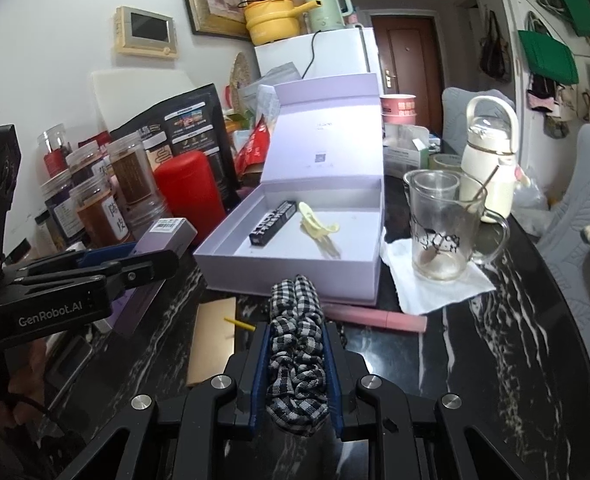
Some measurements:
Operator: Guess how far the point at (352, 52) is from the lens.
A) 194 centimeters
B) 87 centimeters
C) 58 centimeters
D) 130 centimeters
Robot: B)
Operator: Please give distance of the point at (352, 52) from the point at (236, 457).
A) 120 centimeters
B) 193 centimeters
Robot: A)
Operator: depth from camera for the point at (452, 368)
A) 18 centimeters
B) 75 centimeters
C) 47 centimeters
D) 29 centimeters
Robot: A)
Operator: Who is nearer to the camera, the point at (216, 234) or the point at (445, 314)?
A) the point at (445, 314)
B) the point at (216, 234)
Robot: A)
